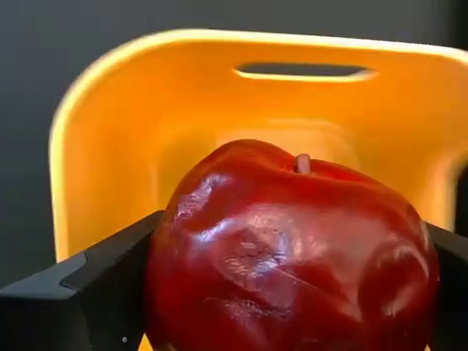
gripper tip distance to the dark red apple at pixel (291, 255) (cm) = 4.9
